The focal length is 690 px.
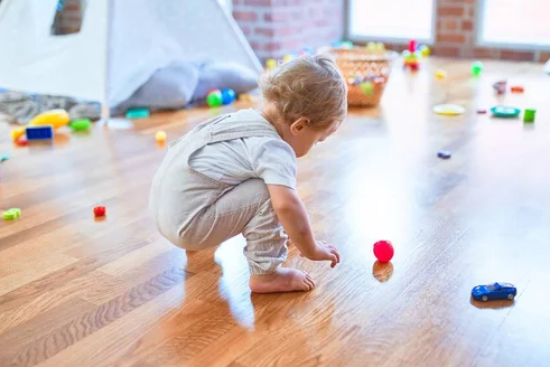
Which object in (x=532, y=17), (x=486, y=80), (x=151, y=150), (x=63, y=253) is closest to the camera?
(x=63, y=253)

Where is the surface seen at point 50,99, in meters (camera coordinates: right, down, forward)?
(-0.93, -0.35, 2.88)

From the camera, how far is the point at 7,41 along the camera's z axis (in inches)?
114

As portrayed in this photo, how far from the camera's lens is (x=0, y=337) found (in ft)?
3.72

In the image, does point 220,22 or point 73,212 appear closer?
point 73,212

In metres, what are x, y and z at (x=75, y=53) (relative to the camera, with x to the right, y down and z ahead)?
(-0.77, -0.50, 2.69)

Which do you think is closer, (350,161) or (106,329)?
(106,329)

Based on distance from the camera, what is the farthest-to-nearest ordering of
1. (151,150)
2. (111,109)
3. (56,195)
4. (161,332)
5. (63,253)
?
1. (111,109)
2. (151,150)
3. (56,195)
4. (63,253)
5. (161,332)

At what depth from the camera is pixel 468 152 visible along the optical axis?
85.8 inches

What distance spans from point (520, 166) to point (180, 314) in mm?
1237

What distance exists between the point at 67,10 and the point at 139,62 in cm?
222

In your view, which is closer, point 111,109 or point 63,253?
point 63,253

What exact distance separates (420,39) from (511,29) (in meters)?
0.54

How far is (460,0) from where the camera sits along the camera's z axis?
4114 mm

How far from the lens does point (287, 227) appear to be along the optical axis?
1199 millimetres

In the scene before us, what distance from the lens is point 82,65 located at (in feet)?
8.69

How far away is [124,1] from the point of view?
2641mm

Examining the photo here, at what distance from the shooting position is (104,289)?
130cm

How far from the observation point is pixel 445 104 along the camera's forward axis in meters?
2.86

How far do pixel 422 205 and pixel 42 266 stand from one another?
2.96 feet

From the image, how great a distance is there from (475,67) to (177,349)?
9.31 ft

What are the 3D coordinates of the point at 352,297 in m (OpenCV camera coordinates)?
(0.14, 0.21, 1.26)

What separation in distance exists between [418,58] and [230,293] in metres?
2.99
